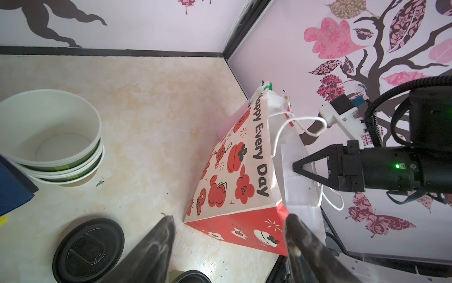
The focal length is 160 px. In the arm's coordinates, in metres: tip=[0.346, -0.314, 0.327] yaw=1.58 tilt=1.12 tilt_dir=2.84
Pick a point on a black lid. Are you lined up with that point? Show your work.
Black lid: at (88, 252)
Going straight down, the gripper lands at: (142, 237)
Gap right in the image ≈ -0.077 m
Gap up in the image ≈ -0.020 m
Image right, in the arm's axes = (cos(yaw), sin(yaw)) = (cos(1.58), sin(1.58)) = (-0.009, 1.000)
Image up, in the arm's axes = (-sin(yaw), cos(yaw)) = (-1.000, -0.009)
Move = gap right × image right + gap up × image up = -0.077 × (-0.009, 1.000) + (-0.020) × (-1.000, -0.009) = (0.021, -0.077) m
Goal = tip + move = (0.346, -0.314) + (0.021, -0.077) = (0.367, -0.391) m
Length of the move = √(0.021² + (-0.077)²) = 0.080 m
Lined up (within 0.02 m)? 0.080 ≥ 0.02, so no
